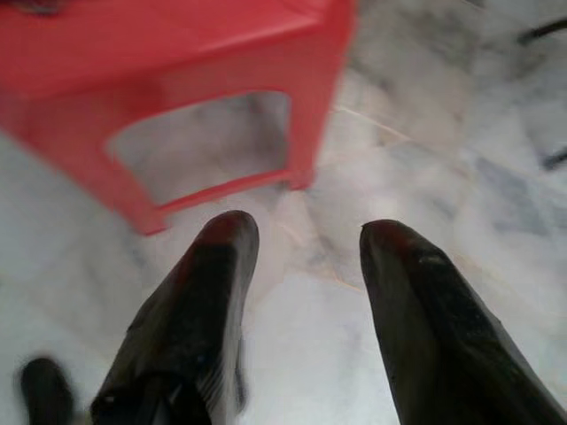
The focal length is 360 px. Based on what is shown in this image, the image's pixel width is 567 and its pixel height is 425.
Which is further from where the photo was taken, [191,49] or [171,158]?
[171,158]

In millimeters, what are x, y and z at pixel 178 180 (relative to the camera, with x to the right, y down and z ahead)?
(-196, -47, 683)

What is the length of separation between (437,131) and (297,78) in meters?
0.605

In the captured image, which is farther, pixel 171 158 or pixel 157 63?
pixel 171 158

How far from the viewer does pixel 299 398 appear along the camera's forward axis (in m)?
0.618

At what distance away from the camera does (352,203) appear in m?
0.681

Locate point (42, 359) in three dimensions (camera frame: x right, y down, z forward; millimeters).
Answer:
(-395, 259, 590)

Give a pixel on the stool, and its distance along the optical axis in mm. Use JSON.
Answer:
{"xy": [159, 53], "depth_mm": 219}

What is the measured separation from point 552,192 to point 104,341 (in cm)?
94.3

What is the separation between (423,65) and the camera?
79.4cm

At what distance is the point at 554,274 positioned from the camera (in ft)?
2.359

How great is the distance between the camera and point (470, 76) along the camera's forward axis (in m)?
0.799

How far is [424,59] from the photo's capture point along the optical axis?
0.796 metres

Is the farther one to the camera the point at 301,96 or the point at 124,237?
the point at 124,237

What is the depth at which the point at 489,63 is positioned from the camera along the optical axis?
80.7 centimetres

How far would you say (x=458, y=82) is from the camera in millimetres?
794

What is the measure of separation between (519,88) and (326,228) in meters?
0.570

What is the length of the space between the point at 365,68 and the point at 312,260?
440mm
